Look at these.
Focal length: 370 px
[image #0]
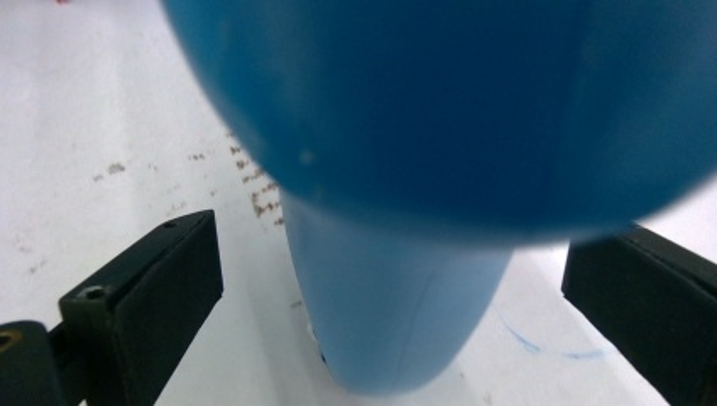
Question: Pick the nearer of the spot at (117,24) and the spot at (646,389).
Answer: the spot at (646,389)

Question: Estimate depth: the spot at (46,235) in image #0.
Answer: roughly 7 inches

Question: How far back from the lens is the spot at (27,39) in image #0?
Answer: roughly 10 inches

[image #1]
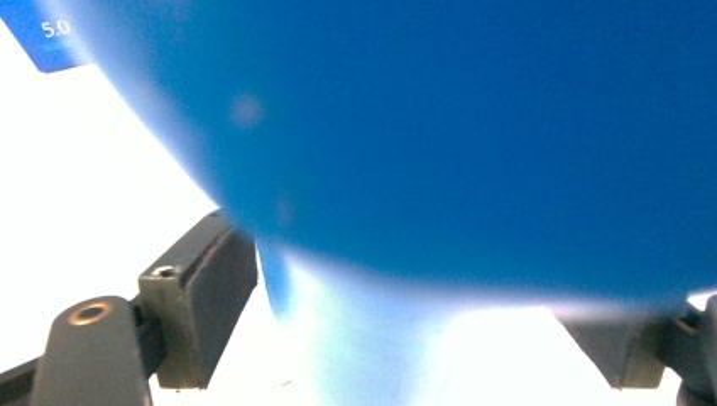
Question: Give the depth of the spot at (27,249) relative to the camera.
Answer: roughly 7 inches

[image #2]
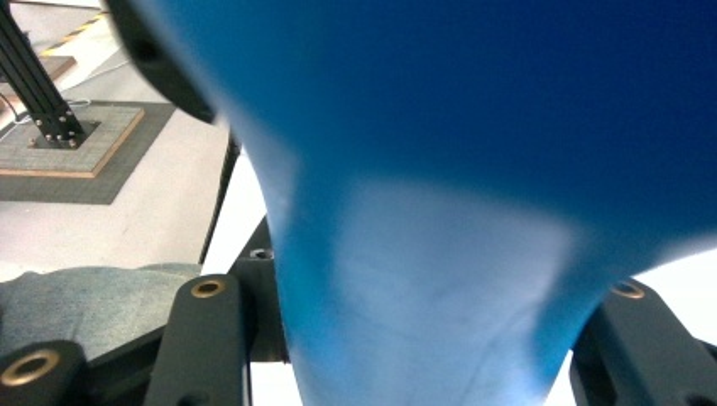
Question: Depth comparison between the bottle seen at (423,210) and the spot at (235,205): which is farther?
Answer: the spot at (235,205)

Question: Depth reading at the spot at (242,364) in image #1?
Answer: roughly 6 inches

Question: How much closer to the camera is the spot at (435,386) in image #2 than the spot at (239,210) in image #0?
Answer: 5 inches

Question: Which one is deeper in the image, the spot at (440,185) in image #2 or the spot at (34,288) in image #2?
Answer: the spot at (34,288) in image #2

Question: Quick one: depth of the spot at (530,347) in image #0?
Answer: roughly 6 inches

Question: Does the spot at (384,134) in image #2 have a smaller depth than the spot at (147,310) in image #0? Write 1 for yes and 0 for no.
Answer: 1

